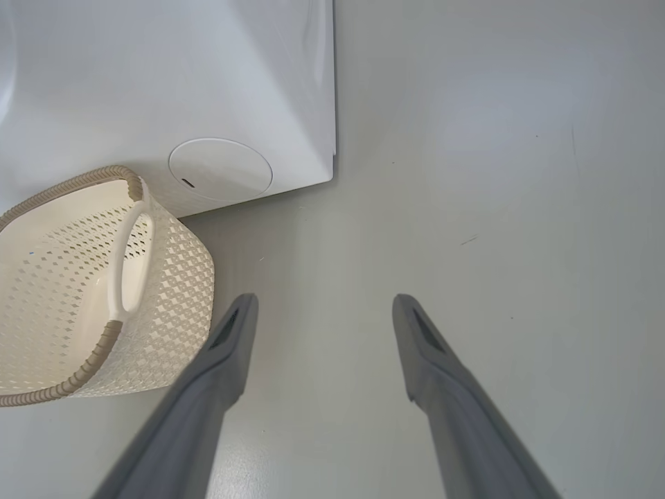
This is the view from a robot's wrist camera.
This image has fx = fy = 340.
**Question:** Verify: the basket seen at (x=175, y=291) has smaller depth from the camera than the washer seen at (x=147, y=83). Reply YES or NO.
**Answer:** NO

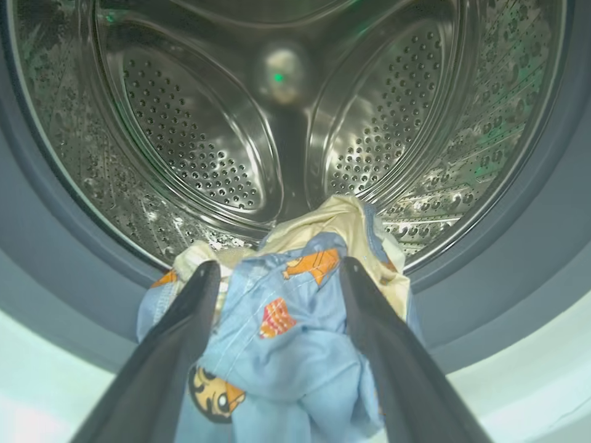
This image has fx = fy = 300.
**Question:** Verify: the surface at (x=295, y=68) has smaller depth from the camera than the surface at (x=15, y=120). Reply YES or NO.
**Answer:** NO

